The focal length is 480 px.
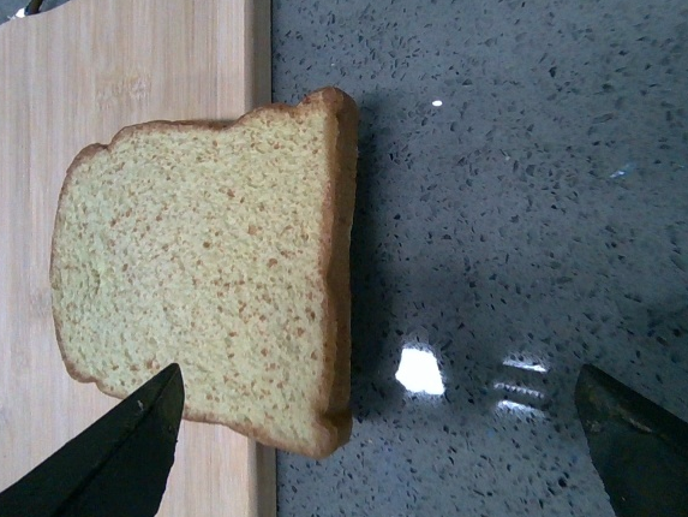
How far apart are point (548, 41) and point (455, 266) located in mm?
69

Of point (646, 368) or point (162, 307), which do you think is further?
point (162, 307)

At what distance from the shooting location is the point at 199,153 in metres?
0.169

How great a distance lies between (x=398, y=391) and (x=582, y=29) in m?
0.119

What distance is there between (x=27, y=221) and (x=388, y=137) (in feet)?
0.658

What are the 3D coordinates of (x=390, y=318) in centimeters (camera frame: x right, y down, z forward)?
(1.5, 2.0, 15.9)

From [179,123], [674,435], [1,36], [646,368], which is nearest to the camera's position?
[674,435]

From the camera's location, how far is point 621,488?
3.45 inches

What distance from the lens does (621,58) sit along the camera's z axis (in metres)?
0.129

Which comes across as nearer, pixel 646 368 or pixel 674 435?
pixel 674 435

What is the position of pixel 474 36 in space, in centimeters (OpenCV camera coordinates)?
(4.0, -6.7, 14.7)

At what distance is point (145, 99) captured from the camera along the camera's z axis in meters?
0.200

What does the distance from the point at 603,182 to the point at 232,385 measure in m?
0.128

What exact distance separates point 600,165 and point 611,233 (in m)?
0.019

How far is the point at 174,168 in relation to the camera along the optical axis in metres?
0.174

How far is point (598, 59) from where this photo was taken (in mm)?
131

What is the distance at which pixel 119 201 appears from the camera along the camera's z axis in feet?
0.615

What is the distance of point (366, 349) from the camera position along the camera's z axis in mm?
163

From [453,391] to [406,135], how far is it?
83 mm

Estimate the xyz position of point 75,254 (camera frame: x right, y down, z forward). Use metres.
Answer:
(-0.115, -0.002, 0.200)

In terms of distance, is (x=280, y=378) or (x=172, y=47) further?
(x=172, y=47)

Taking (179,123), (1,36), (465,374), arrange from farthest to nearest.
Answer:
(1,36)
(179,123)
(465,374)

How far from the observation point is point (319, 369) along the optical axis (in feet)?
0.472
